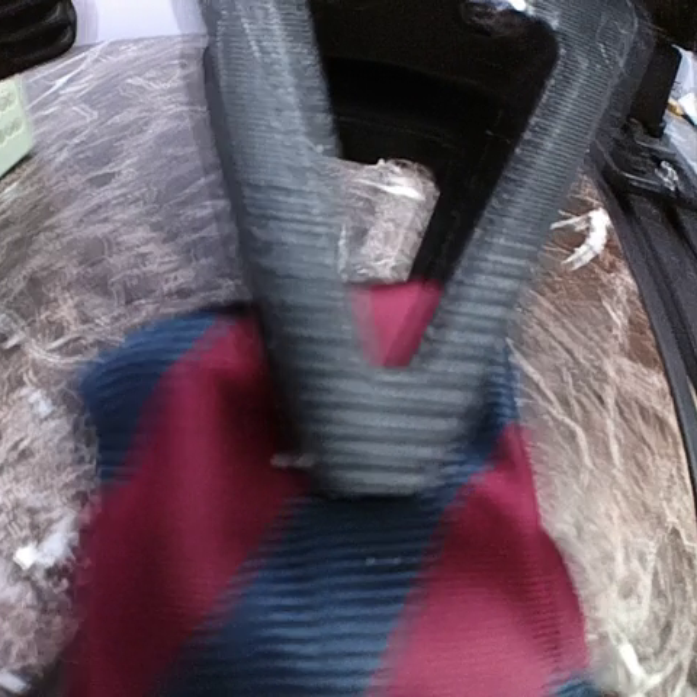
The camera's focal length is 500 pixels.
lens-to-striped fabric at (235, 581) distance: 0.05 m
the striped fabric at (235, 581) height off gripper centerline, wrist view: Up by 0.05 m
